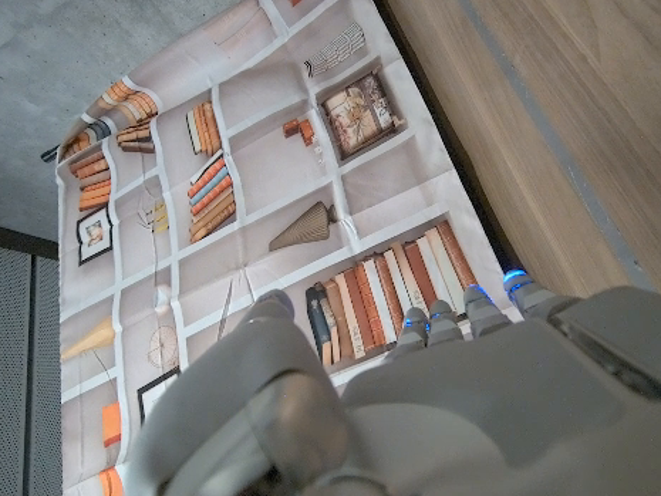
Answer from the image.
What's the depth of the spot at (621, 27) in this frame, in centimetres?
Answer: about 15.4 centimetres
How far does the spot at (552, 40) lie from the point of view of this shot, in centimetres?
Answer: about 21.0 centimetres
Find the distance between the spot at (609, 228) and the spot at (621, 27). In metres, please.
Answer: about 0.121 metres
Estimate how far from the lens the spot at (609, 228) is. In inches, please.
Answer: about 8.4 inches
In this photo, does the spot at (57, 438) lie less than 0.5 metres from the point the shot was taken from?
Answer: no
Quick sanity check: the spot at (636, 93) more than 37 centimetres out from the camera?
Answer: no
